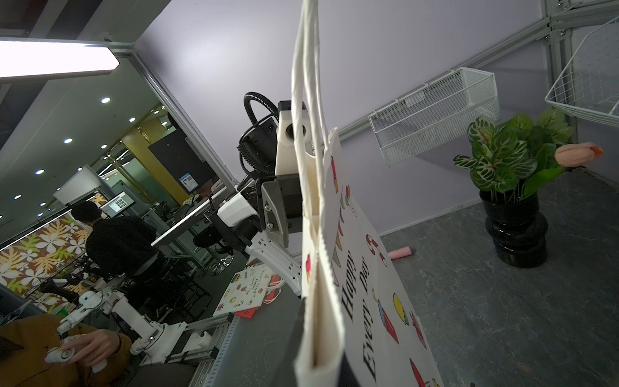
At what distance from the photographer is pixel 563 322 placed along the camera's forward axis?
39.4cm

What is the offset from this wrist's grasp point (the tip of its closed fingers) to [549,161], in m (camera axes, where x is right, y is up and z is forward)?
(0.415, 0.094, 0.281)

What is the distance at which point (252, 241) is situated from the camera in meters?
0.588

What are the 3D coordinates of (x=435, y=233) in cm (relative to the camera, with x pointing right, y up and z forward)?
(39.4, -13.5, 68.5)

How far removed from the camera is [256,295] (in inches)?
35.26

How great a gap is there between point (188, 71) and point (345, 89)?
1.656 feet

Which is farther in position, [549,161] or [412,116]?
[412,116]

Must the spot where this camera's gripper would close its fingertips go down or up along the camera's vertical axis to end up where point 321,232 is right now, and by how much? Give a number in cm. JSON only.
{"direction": "up", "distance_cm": 3.4}

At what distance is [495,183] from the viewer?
419 mm

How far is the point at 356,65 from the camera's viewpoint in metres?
0.619

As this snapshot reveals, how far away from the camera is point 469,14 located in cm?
52.9

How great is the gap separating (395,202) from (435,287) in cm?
28.3

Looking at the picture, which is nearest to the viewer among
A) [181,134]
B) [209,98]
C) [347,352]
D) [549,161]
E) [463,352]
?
[347,352]

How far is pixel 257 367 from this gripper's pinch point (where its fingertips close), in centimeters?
74.2

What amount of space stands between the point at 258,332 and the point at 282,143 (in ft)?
2.495

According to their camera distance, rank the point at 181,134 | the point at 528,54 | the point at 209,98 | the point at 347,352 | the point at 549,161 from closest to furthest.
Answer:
the point at 347,352
the point at 549,161
the point at 528,54
the point at 209,98
the point at 181,134

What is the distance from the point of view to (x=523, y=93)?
1.915 ft

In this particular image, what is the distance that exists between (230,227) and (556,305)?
696 millimetres

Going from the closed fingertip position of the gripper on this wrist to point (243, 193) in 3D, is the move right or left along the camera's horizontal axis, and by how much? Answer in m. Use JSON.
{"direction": "left", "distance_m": 0.137}

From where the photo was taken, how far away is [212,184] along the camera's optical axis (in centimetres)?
97.4

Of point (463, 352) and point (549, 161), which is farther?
point (463, 352)

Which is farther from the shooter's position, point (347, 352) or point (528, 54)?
point (528, 54)

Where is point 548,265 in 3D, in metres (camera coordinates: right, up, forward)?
(0.514, -0.158, 0.468)

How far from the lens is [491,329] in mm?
439

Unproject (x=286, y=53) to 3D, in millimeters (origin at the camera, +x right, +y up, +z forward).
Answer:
(-71, 365, 632)

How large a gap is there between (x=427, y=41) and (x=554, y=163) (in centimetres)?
39.3

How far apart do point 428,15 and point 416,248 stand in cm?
59.8
